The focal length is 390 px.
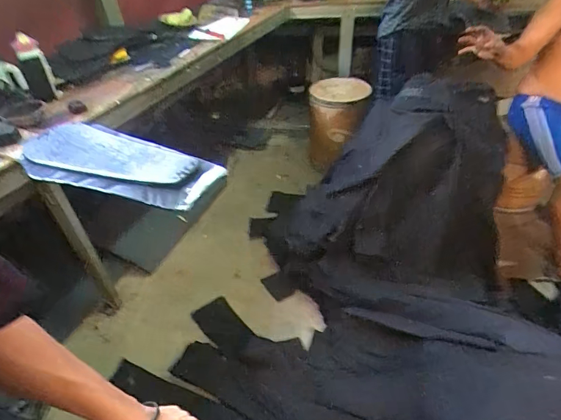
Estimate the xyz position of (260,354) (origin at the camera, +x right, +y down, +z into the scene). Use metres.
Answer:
(-0.082, 0.570, 1.536)

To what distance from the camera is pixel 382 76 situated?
6.559 ft

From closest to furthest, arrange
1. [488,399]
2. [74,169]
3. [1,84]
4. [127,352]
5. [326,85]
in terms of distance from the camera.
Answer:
[74,169] < [488,399] < [1,84] < [127,352] < [326,85]

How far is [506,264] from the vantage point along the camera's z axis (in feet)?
6.398

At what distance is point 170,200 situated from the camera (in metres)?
0.852

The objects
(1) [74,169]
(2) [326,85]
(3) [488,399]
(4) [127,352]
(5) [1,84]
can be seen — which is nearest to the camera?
(1) [74,169]

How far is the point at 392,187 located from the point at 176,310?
3.444 feet

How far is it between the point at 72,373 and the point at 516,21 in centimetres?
220.1

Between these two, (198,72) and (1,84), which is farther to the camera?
(198,72)

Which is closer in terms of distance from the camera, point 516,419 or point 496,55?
point 516,419

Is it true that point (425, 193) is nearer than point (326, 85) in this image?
Yes

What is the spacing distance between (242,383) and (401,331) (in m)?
0.612

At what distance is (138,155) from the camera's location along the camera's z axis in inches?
38.96

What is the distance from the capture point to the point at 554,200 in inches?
78.57

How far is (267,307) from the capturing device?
1.800 m

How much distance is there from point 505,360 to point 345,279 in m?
0.696

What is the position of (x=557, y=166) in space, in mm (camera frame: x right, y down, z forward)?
(1304, -208, 1952)

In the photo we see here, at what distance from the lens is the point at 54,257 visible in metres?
1.406

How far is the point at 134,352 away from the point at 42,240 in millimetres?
596

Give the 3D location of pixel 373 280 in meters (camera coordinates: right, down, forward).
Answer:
(0.386, 0.296, 1.663)

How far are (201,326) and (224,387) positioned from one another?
26.4 cm

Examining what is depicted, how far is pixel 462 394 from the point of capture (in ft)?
3.759

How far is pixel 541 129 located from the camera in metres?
1.867
